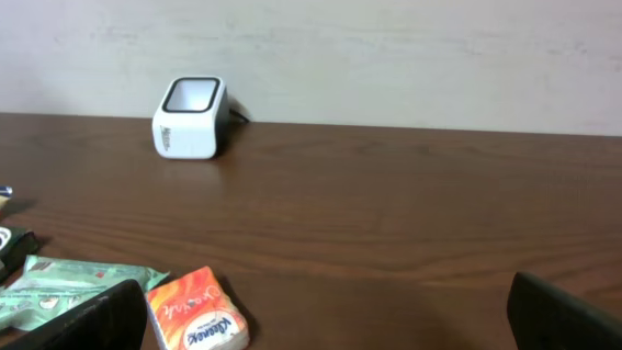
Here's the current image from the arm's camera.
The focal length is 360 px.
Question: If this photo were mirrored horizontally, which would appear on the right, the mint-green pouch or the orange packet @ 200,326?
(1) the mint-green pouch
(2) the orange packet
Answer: (1)

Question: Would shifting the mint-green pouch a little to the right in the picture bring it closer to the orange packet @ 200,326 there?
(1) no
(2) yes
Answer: (2)

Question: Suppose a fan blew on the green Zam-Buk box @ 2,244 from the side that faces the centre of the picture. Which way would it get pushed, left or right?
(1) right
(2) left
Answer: (2)

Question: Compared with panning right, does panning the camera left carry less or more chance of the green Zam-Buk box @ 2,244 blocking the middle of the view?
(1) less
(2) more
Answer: (2)

